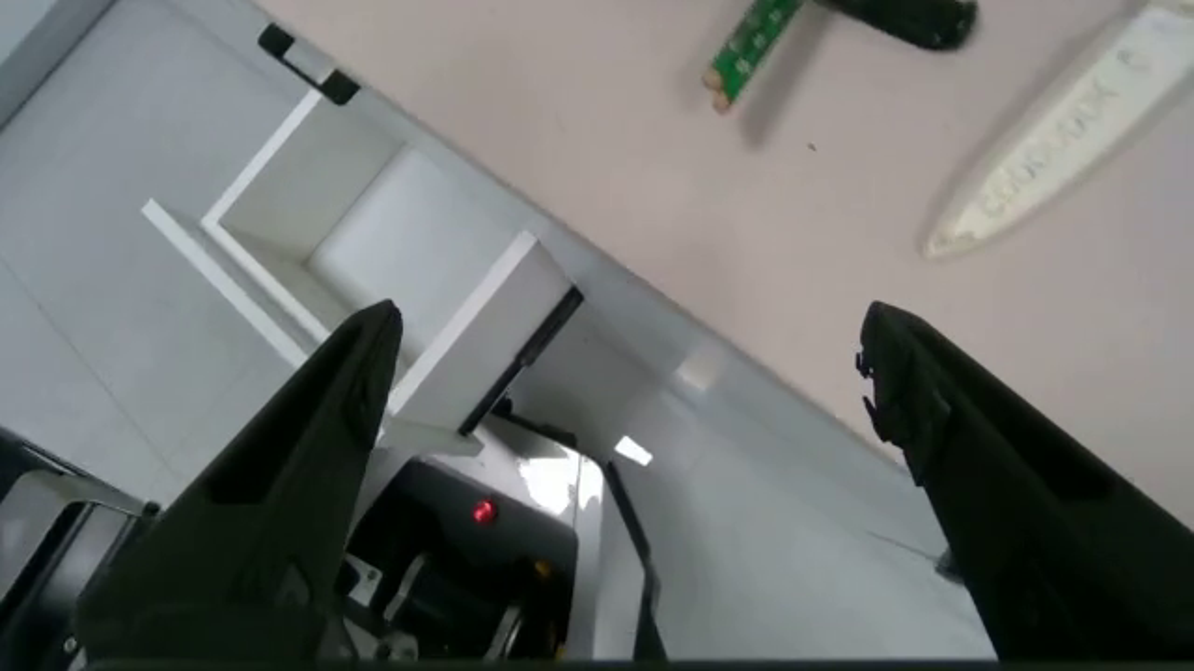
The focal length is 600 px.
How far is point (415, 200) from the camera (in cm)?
75.0
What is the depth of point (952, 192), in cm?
20.3
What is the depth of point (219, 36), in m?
1.384
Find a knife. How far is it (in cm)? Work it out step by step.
Location: (1055, 144)
Endpoints: (1032, 101), (1094, 163)
Size in the image = √((1094 - 1032)² + (163 - 101)²) = 88 px
Actual size ≈ 2.8 cm
Depth = focal length · actual size / size in the image = 600 · 2.8 / 88 = 19.1 cm
